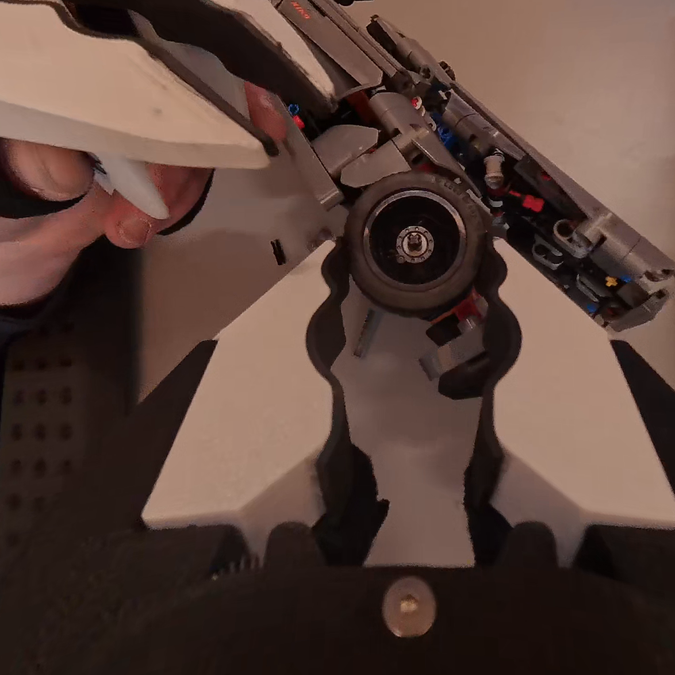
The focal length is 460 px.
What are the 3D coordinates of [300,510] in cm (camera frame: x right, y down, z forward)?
(-0.5, 2.5, 7.4)

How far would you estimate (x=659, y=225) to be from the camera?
0.215 metres

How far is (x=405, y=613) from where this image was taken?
0.054m

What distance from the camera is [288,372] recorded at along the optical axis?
0.088m

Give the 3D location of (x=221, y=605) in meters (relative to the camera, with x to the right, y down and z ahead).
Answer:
(-0.011, 0.028, 0.056)

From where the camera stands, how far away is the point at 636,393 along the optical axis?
74 mm

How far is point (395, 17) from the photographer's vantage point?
27.5cm

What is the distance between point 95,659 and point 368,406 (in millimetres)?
226

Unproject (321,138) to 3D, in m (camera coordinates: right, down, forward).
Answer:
(-0.005, -0.072, 0.163)

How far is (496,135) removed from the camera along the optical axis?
0.519 feet

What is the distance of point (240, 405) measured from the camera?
0.083m

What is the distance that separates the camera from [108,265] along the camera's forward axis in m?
0.340

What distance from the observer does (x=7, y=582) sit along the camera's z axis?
65 millimetres
